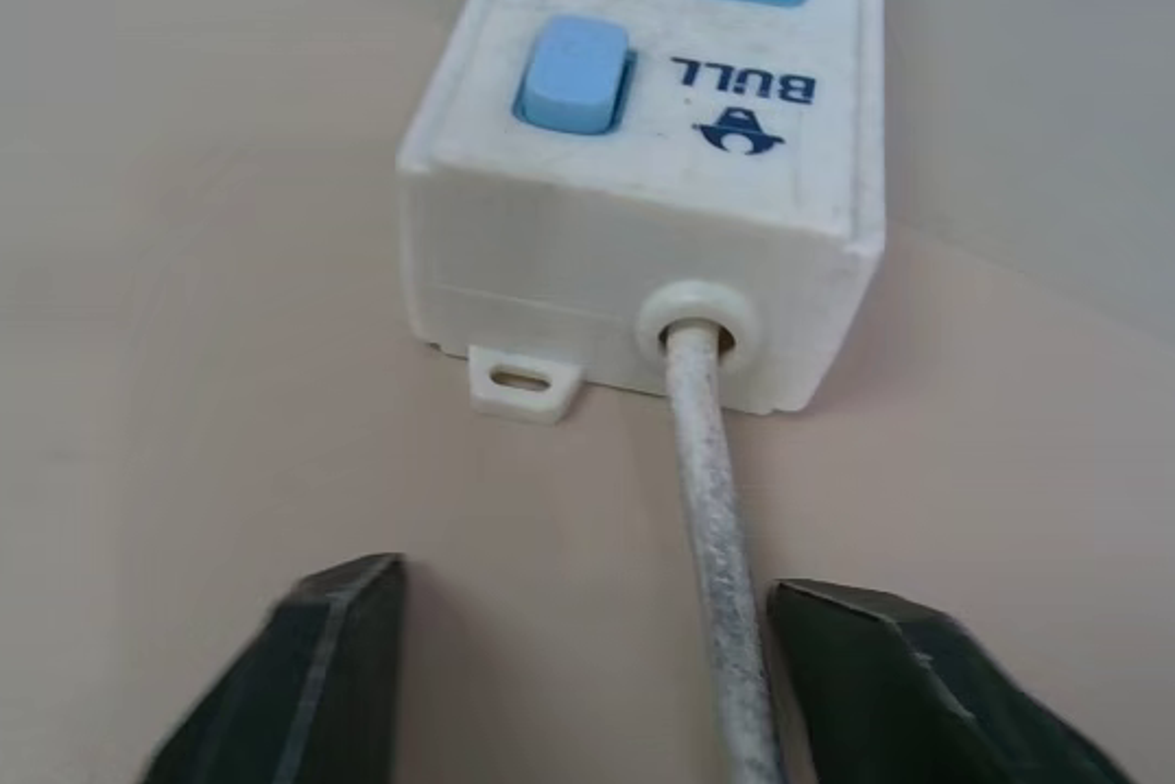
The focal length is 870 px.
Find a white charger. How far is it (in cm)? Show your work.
Position in the image: (630, 167)
Edge pixels: (402, 207), (883, 207)
Size in pixels = 883 - 402 = 481 px
Actual size ≈ 6.0 cm
Depth = focal length × actual size / size in pixels = 870 × 6.0 / 481 = 10.9 cm
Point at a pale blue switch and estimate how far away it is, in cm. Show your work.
Position in the image: (571, 90)
Edge pixels: (529, 65), (621, 84)
Size in pixels = √((621 - 529)² + (84 - 65)²) = 94 px
Actual size ≈ 1.2 cm
Depth = focal length × actual size / size in pixels = 870 × 1.2 / 94 = 11.1 cm
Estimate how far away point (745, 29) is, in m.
0.122
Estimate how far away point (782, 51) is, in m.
0.120
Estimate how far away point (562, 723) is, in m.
0.102
